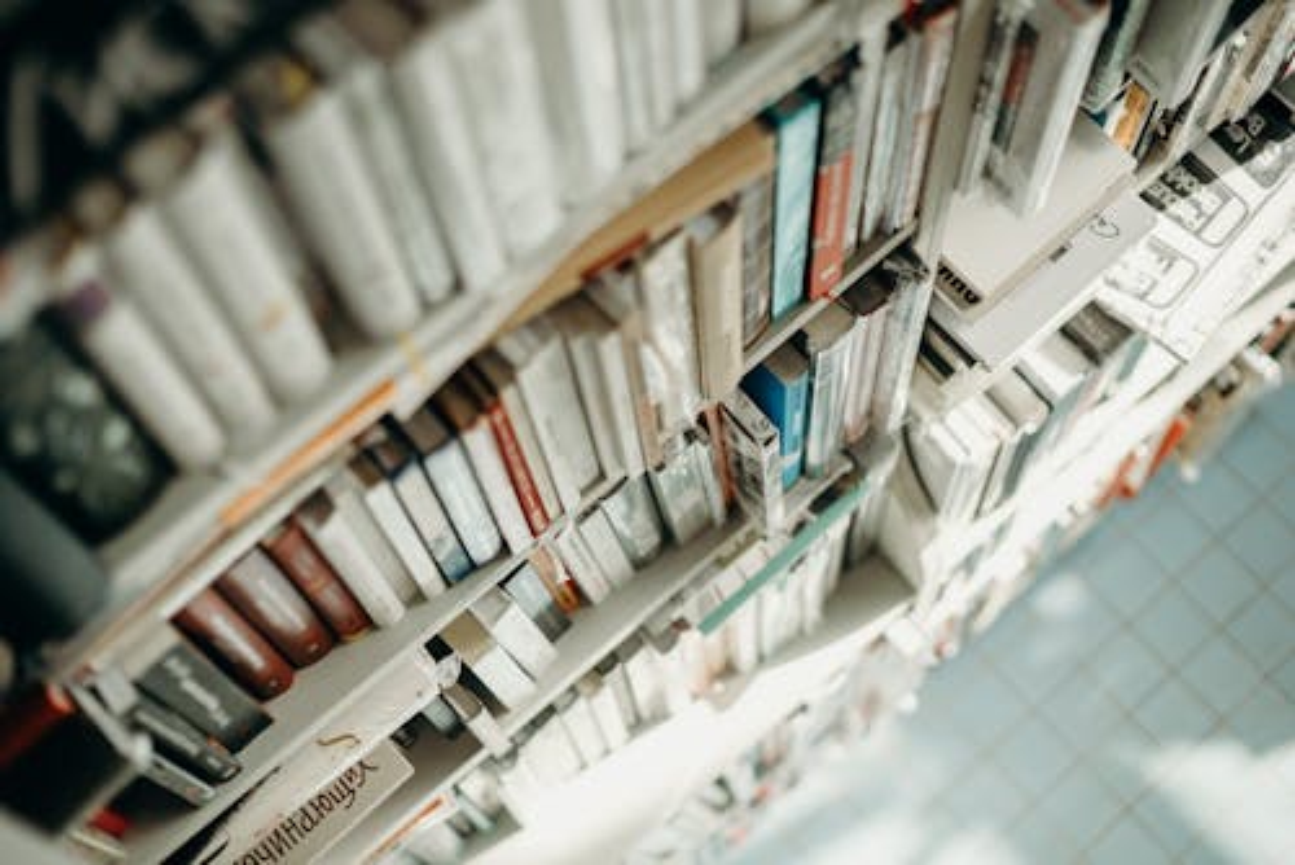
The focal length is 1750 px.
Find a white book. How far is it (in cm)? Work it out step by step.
Pixel: (384, 143)
Endpoints: (332, 16), (444, 299)
Size in pixels = √((444 − 332)² + (299 − 16)²) = 304 px
Physical size ≈ 20.9 cm
Distance from the camera = focal length × physical size / size in pixels = 1750 × 20.9 / 304 = 120.3 cm
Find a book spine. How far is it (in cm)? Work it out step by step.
Pixel: (249, 265)
Endpoints: (200, 154), (306, 392)
Size in pixels = √((306 − 200)² + (392 − 154)²) = 261 px
Physical size ≈ 18.1 cm
Distance from the camera = focal length × physical size / size in pixels = 1750 × 18.1 / 261 = 121.4 cm
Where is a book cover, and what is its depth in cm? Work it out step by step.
Pixel: (832, 182)
Endpoints: (819, 299), (843, 66)
Size in pixels = √((843 − 819)² + (299 − 66)²) = 234 px
Physical size ≈ 21.1 cm
Distance from the camera = focal length × physical size / size in pixels = 1750 × 21.1 / 234 = 157.8 cm
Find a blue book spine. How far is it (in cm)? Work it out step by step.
Pixel: (793, 195)
Endpoints: (783, 314), (799, 94)
Size in pixels = √((799 − 783)² + (314 − 94)²) = 221 px
Physical size ≈ 19.4 cm
Distance from the camera = focal length × physical size / size in pixels = 1750 × 19.4 / 221 = 153.6 cm
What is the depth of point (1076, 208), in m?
1.819
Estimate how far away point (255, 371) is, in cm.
128.3
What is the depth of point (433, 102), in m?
1.192
